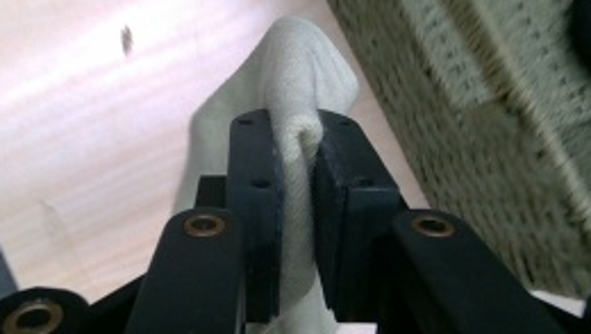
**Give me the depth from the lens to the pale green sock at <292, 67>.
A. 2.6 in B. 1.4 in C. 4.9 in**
C

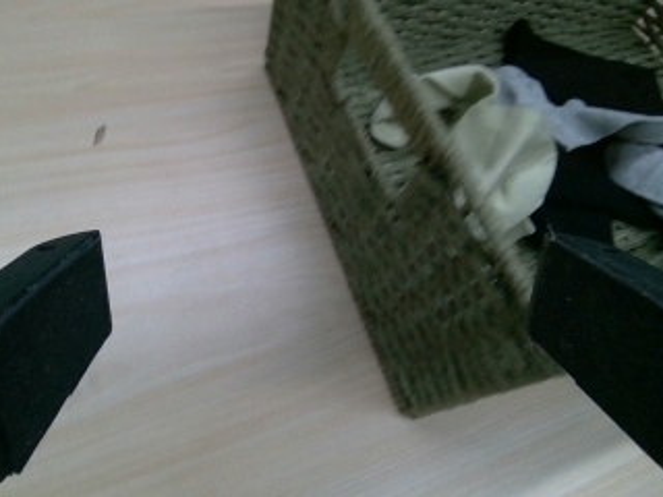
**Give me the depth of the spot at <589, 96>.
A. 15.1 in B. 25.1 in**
A

